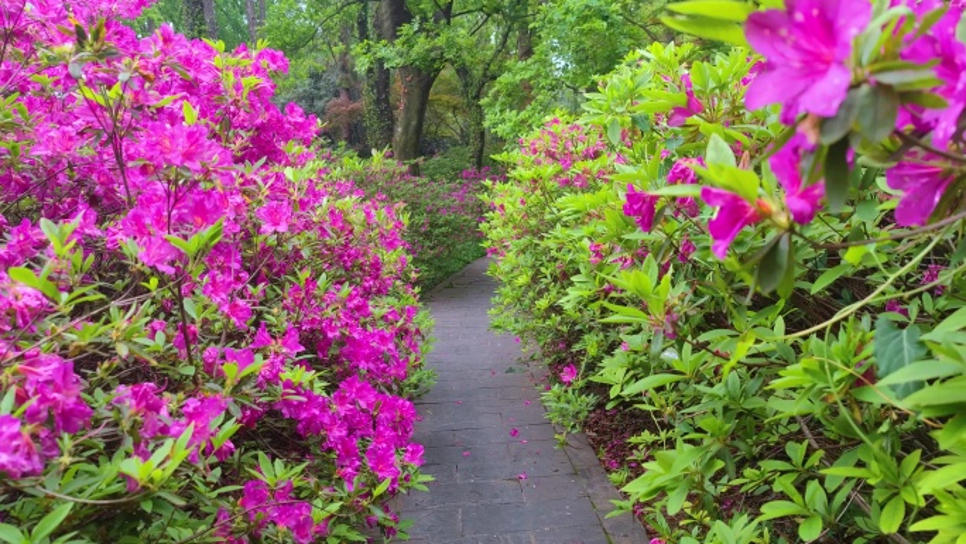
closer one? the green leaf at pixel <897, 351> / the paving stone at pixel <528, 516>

The green leaf.

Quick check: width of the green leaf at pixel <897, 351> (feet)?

Roughly 0.2ft.

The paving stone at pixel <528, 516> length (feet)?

Roughly 1.1ft.

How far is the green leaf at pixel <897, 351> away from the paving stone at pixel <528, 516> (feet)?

Roughly 4.4ft.

